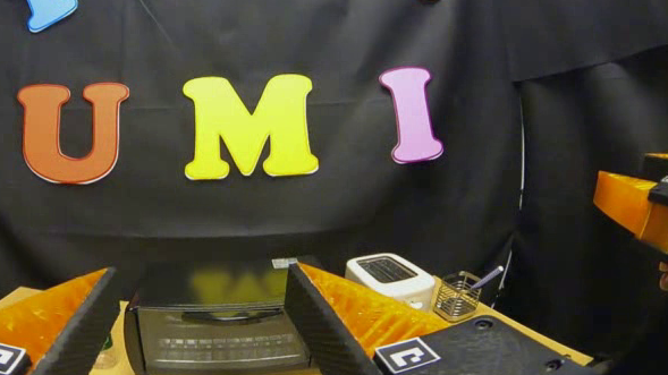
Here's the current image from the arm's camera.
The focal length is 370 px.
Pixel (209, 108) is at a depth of 0.864 meters.
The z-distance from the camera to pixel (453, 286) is 0.761 meters.
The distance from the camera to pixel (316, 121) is 0.952 meters.
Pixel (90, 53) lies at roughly 0.746 meters from the camera.
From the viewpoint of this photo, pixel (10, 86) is 0.660 meters away.
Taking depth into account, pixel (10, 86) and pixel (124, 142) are 0.404 meters apart.
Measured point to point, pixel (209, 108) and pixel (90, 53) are 0.387 meters apart.
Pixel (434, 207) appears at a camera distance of 1.089 meters.
